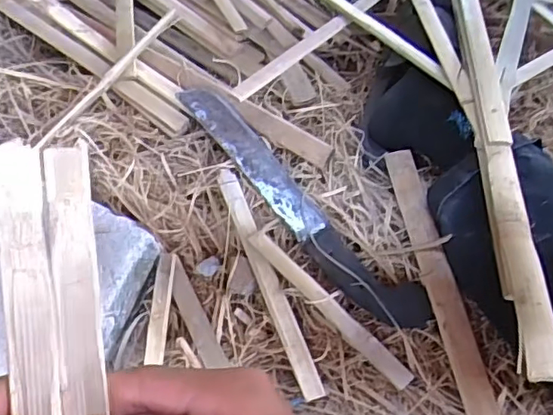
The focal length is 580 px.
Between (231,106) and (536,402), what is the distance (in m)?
0.46

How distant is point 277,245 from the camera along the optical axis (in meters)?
0.63

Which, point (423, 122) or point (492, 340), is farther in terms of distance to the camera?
point (423, 122)

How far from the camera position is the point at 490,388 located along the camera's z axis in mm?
535

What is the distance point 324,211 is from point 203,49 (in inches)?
12.26

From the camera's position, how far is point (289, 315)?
0.60m

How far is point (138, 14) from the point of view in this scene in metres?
0.83

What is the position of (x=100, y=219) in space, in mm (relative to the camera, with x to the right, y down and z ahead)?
(-187, 13, 612)

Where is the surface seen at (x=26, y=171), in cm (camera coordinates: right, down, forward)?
(-10.5, -1.5, 24.3)

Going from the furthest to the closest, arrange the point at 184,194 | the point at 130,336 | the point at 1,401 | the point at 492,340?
the point at 184,194
the point at 130,336
the point at 492,340
the point at 1,401

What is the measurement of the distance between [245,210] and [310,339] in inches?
6.25

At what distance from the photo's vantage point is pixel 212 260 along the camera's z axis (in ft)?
2.10

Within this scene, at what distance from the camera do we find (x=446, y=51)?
25.91 inches

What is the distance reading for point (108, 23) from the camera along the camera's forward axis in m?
0.84

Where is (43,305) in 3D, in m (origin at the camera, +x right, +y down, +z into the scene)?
(-0.095, 0.040, 0.236)

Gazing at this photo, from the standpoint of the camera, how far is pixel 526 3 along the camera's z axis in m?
0.75

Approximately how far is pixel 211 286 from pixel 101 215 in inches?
5.49

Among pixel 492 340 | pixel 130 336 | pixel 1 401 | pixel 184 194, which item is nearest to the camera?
pixel 1 401

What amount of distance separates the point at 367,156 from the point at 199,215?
20.6cm

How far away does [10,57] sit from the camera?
2.735 ft

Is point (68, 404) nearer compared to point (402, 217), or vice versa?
point (68, 404)

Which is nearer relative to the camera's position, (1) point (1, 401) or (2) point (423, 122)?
(1) point (1, 401)
